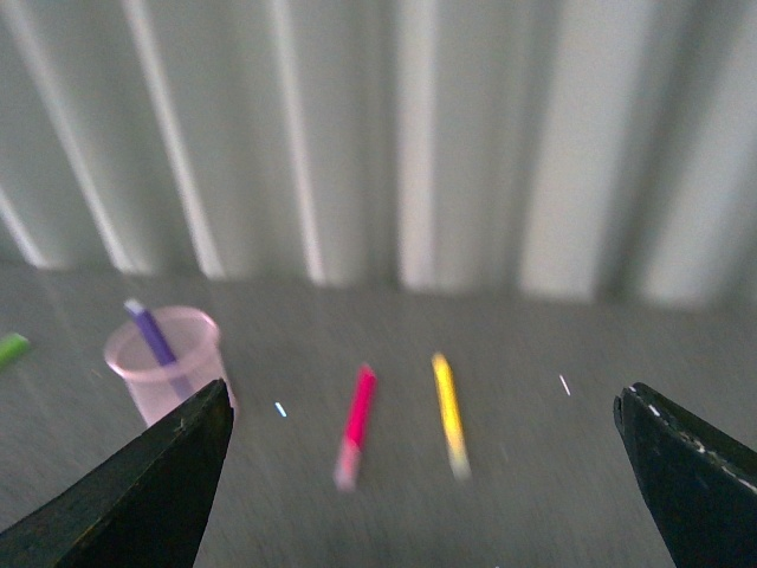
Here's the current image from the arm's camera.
Q: Is the pink cup seen at (191, 331) most distant from the right or left edge of the photo?
A) right
B) left
A: A
Q: Which of the pink pen seen at (345, 473) or the pink cup seen at (191, 331) does not have the other one to its left, from the camera's view?
A) the pink pen
B) the pink cup
A: B
Q: Pushing it away from the image centre, which direction does the purple pen seen at (140, 314) go: left or right?
A) left
B) right
A: A
Q: Viewing this photo on a small screen that starts at the top and scrolls down, which of the pink pen seen at (345, 473) or the yellow marker seen at (445, 385) comes into view last?
A) the pink pen
B) the yellow marker
A: A
Q: Which of the pink pen seen at (345, 473) or the pink cup seen at (191, 331) survives longer if the picture is cropped downward from its top?
A) the pink pen
B) the pink cup
A: A
Q: A guess about which side of the yellow marker seen at (445, 385) the purple pen seen at (140, 314) is on turned out incorrect. Which side was guessed, left or right?
A) right
B) left
A: A
